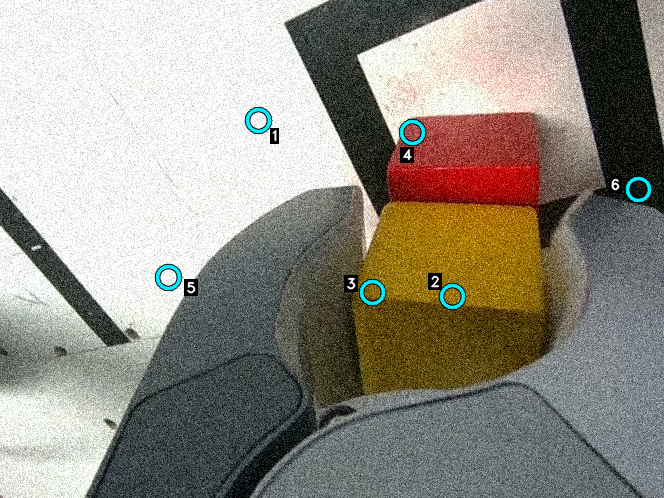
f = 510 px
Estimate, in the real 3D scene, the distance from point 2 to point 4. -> ~0.070 meters
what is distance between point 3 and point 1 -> ~0.101 meters
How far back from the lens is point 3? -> ~0.109 meters
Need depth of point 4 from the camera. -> ~0.156 meters
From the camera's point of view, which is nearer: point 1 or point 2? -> point 2
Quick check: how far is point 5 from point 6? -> ~0.201 meters
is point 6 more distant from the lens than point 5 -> no
